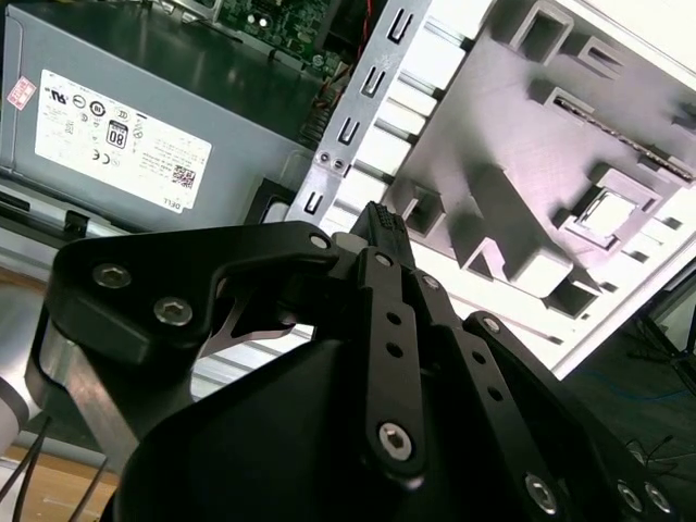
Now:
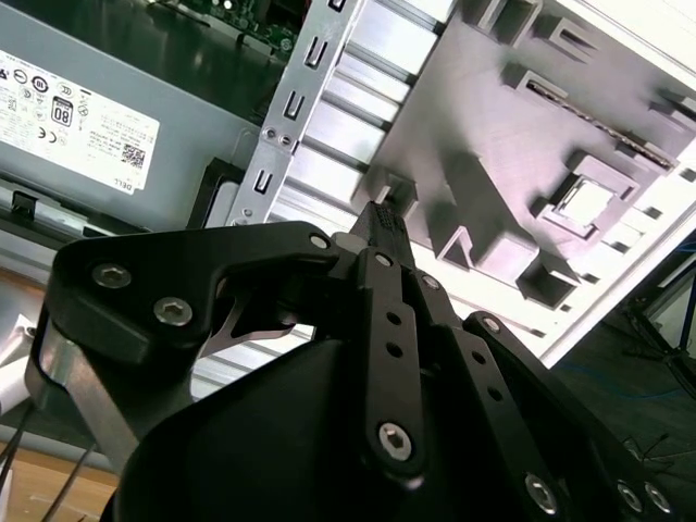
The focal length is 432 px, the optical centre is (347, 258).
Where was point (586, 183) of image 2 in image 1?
[609, 195]
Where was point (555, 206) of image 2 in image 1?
[577, 217]
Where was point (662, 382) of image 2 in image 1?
[667, 384]
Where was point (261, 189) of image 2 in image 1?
[311, 210]
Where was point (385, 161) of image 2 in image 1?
[411, 173]
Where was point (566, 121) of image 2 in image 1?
[590, 135]
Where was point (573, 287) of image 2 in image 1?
[595, 297]
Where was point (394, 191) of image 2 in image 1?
[420, 203]
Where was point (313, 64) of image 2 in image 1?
[370, 93]
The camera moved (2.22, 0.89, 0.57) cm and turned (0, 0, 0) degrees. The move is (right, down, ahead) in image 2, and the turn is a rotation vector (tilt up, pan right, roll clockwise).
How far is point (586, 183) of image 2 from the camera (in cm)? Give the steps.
Same point in image 1: (609, 195)
Lens distortion: small
Corrected for the turn = (609, 195) rotated by (0, 0, 0) degrees = (609, 195)
Disparity in x = 609 - 586 = 23 px
Pixels from centre = 609 - 347 = 262 px
Depth = (focal length * move right - pixels from centre * move ahead) / disparity = (432 * 2.22 - 262 * 0.57) / 23 = (959.04 - 149.34) / 23 = 809.7 / 23 = 35.2 cm
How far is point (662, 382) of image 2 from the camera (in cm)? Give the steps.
Same point in image 1: (667, 384)
Lens distortion: small
Corrected for the turn = (667, 384) rotated by (0, 0, 0) degrees = (667, 384)
Disparity in x = 667 - 662 = 5 px, too small to triangulate
Depth: about 168.4 cm
